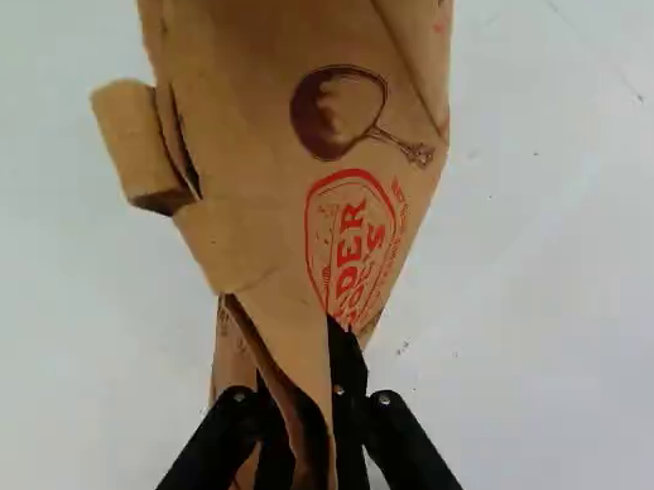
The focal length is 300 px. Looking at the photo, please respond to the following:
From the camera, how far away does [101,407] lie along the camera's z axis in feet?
2.25

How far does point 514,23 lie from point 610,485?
3.794 feet

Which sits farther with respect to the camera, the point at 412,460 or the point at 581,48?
the point at 581,48

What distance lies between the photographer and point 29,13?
0.69 meters

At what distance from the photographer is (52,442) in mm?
681

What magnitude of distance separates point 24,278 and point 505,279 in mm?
1156

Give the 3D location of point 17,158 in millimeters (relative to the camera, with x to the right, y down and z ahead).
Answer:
(-735, -206, 682)

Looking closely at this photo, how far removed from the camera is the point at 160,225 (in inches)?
27.44

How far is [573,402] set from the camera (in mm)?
733

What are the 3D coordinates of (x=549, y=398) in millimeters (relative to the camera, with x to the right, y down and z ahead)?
(542, 375, 730)

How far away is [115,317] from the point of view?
2.267 feet

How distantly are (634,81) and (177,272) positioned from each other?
1174mm

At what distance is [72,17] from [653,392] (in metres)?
1.67

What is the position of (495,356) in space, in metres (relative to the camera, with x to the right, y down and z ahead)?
(0.404, 0.269, 0.726)

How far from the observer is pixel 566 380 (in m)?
0.73

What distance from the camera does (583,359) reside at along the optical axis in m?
0.74

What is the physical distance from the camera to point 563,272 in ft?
2.43

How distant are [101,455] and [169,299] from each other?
444 millimetres

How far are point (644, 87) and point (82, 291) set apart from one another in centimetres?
142.8
